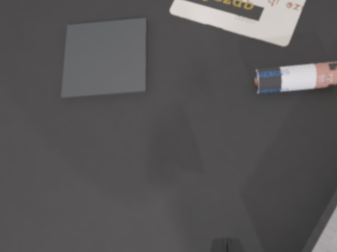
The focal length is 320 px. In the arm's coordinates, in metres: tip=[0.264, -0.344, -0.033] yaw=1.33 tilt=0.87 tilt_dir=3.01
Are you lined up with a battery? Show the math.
Battery: pixel (299, 77)
Spot straight below the gripper: (227, 245)
Gap right in the image ≈ 0.043 m
Gap up in the image ≈ 0.096 m
Image right, in the arm's axes = (cos(yaw), sin(yaw)) = (cos(1.33), sin(1.33)) = (0.238, 0.971)
Image up, in the arm's axes = (-sin(yaw), cos(yaw)) = (-0.971, 0.238)
Move = gap right * image right + gap up * image up = 0.043 * (0.238, 0.971) + 0.096 * (-0.971, 0.238) = (-0.083, 0.065) m
New position = tip + move = (0.264, -0.344) + (-0.083, 0.065) = (0.181, -0.279) m
Length of the move = sqrt((-0.083)^2 + 0.065^2) = 0.105 m
Lined up (within 0.02 m)? 0.105 >= 0.02, so no
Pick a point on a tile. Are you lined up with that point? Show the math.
Tile: pixel (105, 59)
Spot straight below the gripper: (227, 245)
Gap right in the image ≈ -0.080 m
Gap up in the image ≈ 0.120 m
Image right, in the arm's axes = (cos(yaw), sin(yaw)) = (cos(1.33), sin(1.33)) = (0.238, 0.971)
Image up, in the arm's axes = (-sin(yaw), cos(yaw)) = (-0.971, 0.238)
Move = gap right * image right + gap up * image up = -0.080 * (0.238, 0.971) + 0.120 * (-0.971, 0.238) = (-0.136, -0.049) m
New position = tip + move = (0.264, -0.344) + (-0.136, -0.049) = (0.128, -0.393) m
Length of the move = sqrt((-0.136)^2 + (-0.049)^2) = 0.145 m
Lined up (within 0.02 m)? 0.145 >= 0.02, so no
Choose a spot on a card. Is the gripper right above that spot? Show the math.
Card: pixel (244, 7)
Spot straight below the gripper: (227, 245)
Gap right in the image ≈ 0.014 m
Gap up in the image ≈ 0.159 m
Image right, in the arm's axes = (cos(yaw), sin(yaw)) = (cos(1.33), sin(1.33)) = (0.238, 0.971)
Image up, in the arm's axes = (-sin(yaw), cos(yaw)) = (-0.971, 0.238)
Move = gap right * image right + gap up * image up = 0.014 * (0.238, 0.971) + 0.159 * (-0.971, 0.238) = (-0.151, 0.051) m
New position = tip + move = (0.264, -0.344) + (-0.151, 0.051) = (0.113, -0.293) m
Length of the move = sqrt((-0.151)^2 + 0.051^2) = 0.159 m
Lined up (within 0.02 m)? 0.159 >= 0.02, so no
